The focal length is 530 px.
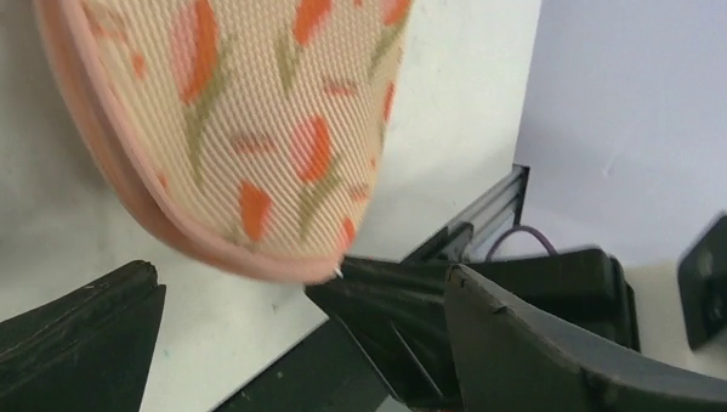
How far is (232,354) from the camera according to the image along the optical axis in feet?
0.887

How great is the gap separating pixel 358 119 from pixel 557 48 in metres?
0.516

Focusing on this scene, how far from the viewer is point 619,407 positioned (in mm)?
63

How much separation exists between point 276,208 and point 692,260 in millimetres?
162

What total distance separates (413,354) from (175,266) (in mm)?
110

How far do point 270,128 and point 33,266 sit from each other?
0.091 metres

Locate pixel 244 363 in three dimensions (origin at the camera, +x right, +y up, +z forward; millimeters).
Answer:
(-65, -86, 281)

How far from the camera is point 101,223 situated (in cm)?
18.2

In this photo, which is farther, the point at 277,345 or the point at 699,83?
the point at 699,83

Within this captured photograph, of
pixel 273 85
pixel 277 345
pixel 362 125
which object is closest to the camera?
pixel 273 85

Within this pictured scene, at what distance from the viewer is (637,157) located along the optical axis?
0.650 m

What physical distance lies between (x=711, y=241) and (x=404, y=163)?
222 mm

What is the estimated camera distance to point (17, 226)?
15.6cm

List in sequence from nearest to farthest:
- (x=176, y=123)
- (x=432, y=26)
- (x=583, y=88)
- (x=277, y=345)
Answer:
(x=176, y=123) < (x=277, y=345) < (x=432, y=26) < (x=583, y=88)

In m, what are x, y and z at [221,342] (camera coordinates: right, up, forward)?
(-0.072, -0.069, 0.259)

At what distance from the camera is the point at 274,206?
0.589 feet

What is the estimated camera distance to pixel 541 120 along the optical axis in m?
0.691

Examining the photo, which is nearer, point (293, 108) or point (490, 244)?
point (293, 108)

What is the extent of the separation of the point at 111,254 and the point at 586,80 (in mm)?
608

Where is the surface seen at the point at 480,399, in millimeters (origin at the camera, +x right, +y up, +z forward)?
(25, -42, 116)

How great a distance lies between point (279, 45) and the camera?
17.2 centimetres

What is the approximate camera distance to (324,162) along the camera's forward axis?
0.669 ft

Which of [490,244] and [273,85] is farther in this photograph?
[490,244]
